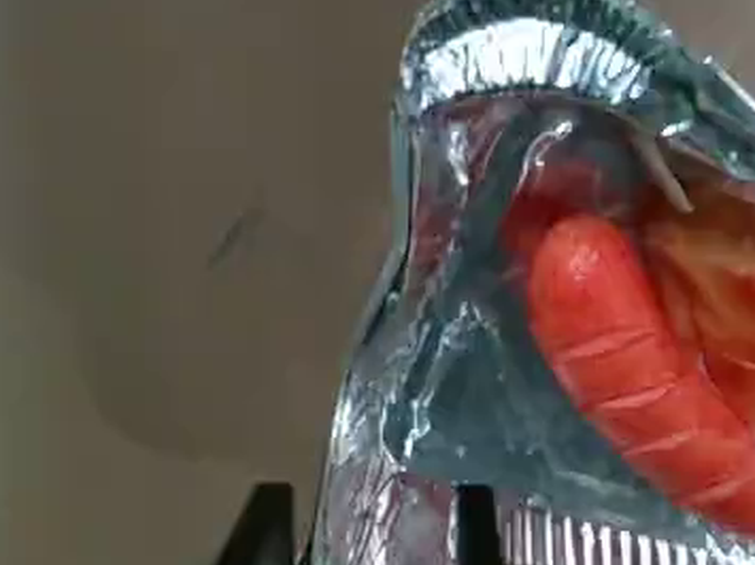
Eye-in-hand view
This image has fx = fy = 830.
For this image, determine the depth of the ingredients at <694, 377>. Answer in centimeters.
18.1 cm from the camera.

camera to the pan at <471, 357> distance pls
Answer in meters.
0.183 m or so.

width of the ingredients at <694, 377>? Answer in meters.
Close to 0.027 m.

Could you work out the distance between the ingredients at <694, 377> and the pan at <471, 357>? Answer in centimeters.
Best guess: 4.9 cm.

